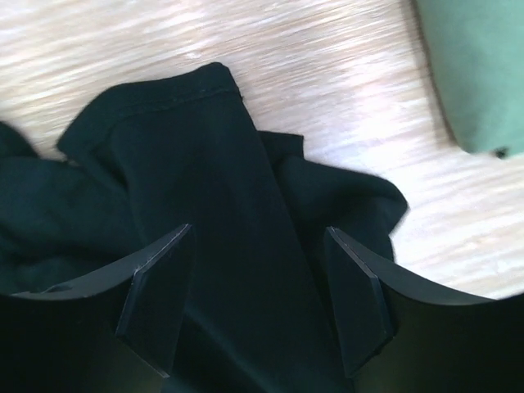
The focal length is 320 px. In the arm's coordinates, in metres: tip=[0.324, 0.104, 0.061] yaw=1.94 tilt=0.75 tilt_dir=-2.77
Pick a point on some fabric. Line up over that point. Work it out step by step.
Fabric: pixel (473, 37)
Spot straight below the gripper: (258, 220)
Error right in the picture ≈ 0.105 m
Error up in the picture ≈ 0.094 m
Picture right, in the arm's axes = (cos(yaw), sin(yaw)) = (cos(1.94), sin(1.94)) = (-0.361, 0.933)
Picture up, in the arm's axes = (-sin(yaw), cos(yaw)) = (-0.933, -0.361)
Move = error right × picture right + error up × picture up = 0.105 × (-0.361, 0.933) + 0.094 × (-0.933, -0.361) = (-0.126, 0.064) m
Target = tip + move = (0.324, 0.104) + (-0.126, 0.064) = (0.198, 0.168) m
Length of the move = √((-0.126)² + 0.064²) = 0.141 m
Lined up before the move (within 0.02 m)? 0.141 ≥ 0.02, so no
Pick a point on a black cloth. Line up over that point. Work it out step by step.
Black cloth: pixel (168, 153)
Spot straight below the gripper: (258, 220)
Error right in the picture ≈ -0.051 m
Error up in the picture ≈ 0.038 m
Picture right, in the arm's axes = (cos(yaw), sin(yaw)) = (cos(1.94), sin(1.94)) = (-0.361, 0.933)
Picture up, in the arm's axes = (-sin(yaw), cos(yaw)) = (-0.933, -0.361)
Move = error right × picture right + error up × picture up = -0.051 × (-0.361, 0.933) + 0.038 × (-0.933, -0.361) = (-0.017, -0.061) m
Target = tip + move = (0.324, 0.104) + (-0.017, -0.061) = (0.307, 0.043) m
Length of the move = √((-0.017)² + (-0.061)²) = 0.063 m
Lined up before the move (within 0.02 m)? 0.063 ≥ 0.02, so no
